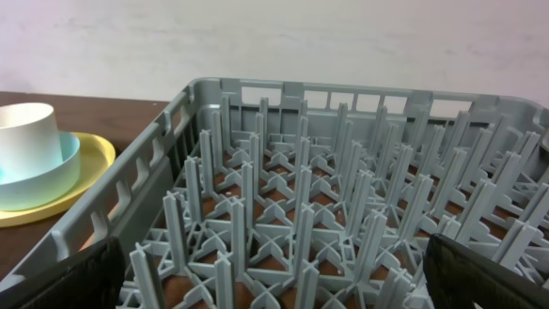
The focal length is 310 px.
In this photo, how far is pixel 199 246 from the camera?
0.29 metres

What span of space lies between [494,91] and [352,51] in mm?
281

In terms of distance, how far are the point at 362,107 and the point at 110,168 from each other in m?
0.38

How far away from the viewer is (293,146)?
45.4 cm

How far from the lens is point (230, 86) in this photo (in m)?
0.45

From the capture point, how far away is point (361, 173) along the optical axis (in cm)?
27.8

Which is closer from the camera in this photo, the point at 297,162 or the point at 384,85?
the point at 297,162

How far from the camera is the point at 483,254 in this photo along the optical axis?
0.999 ft

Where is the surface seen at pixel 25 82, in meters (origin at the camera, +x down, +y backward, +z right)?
(-0.150, -0.612, -0.514)

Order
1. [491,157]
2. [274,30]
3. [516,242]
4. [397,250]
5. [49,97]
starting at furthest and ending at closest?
[49,97] > [274,30] > [491,157] > [397,250] > [516,242]

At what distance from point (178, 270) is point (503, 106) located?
461mm

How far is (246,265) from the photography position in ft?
0.89

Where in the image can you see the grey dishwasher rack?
(299, 200)

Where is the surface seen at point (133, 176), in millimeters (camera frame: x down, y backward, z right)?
(21, -297, -139)

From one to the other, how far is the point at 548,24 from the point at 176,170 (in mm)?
643

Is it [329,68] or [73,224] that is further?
[329,68]

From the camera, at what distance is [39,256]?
0.17 metres

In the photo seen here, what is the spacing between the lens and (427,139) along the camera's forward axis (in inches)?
17.46
